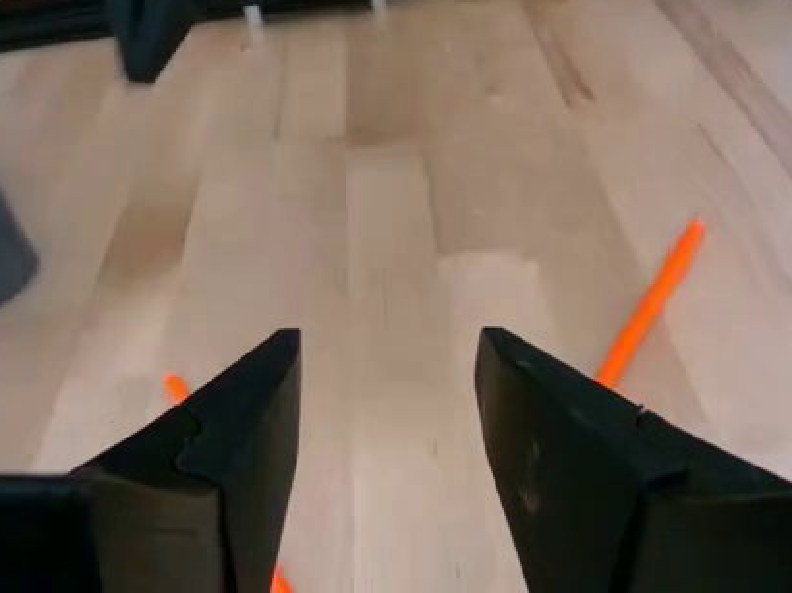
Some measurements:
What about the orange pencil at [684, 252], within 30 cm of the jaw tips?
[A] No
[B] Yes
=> B
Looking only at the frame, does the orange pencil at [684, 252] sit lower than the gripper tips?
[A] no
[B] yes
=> A
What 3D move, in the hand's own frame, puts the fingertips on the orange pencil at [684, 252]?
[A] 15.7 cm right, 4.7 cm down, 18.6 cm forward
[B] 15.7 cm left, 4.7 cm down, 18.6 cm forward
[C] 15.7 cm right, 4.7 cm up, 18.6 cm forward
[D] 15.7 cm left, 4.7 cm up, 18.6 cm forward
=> A
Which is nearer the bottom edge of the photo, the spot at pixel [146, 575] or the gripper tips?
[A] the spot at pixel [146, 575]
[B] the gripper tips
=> A
